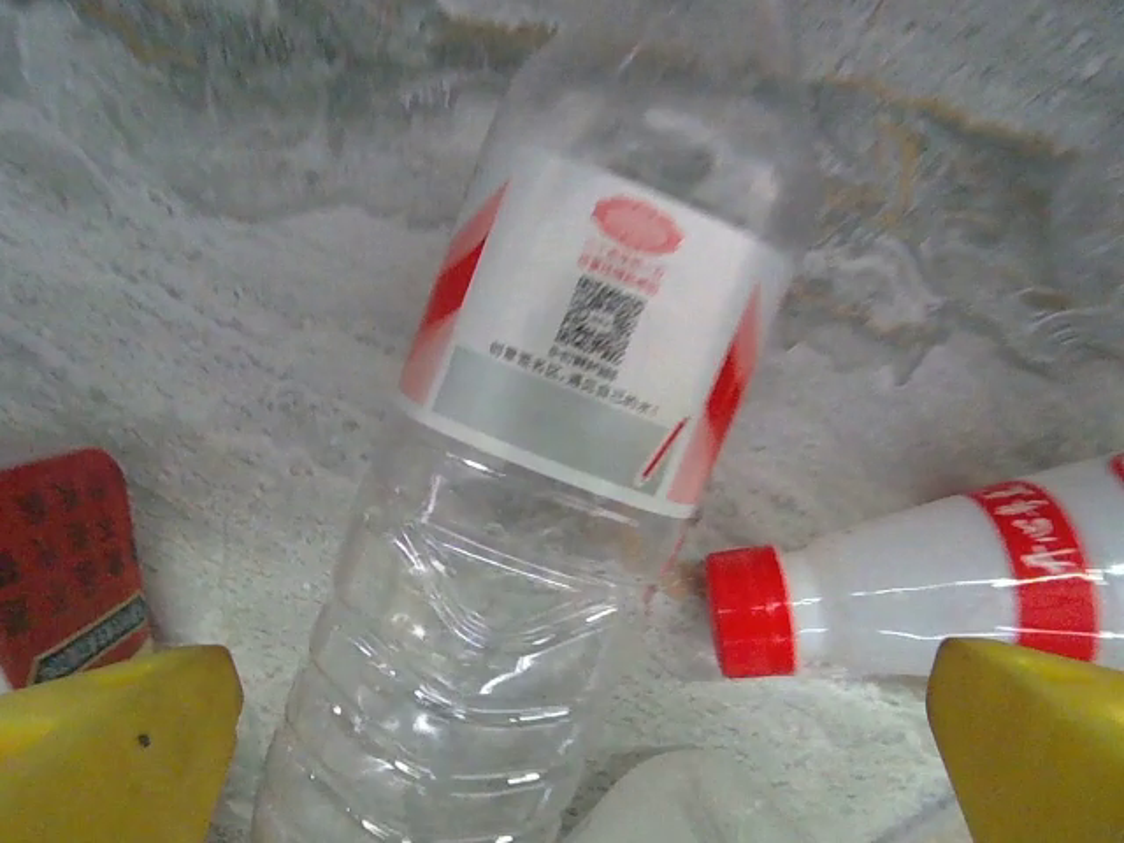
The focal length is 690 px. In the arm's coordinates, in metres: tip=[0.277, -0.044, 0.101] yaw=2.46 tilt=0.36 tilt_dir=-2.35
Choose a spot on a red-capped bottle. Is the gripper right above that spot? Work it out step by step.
Red-capped bottle: pixel (914, 571)
Spot straight below the gripper: (568, 528)
Gap right in the picture ≈ 0.074 m
Gap up in the picture ≈ -0.003 m
Picture right, in the arm's axes = (cos(yaw), sin(yaw)) = (cos(2.46), sin(2.46)) = (-0.777, 0.630)
Picture up, in the arm's axes = (-sin(yaw), cos(yaw)) = (-0.630, -0.777)
Move = gap right * picture right + gap up * picture up = 0.074 * (-0.777, 0.630) + (-0.003) * (-0.630, -0.777) = (-0.056, 0.049) m
New position = tip + move = (0.277, -0.044) + (-0.056, 0.049) = (0.221, 0.005) m
Distance to move = sqrt((-0.056)^2 + 0.049^2) = 0.074 m
Lined up (within 0.02 m)? 0.074 >= 0.02, so no
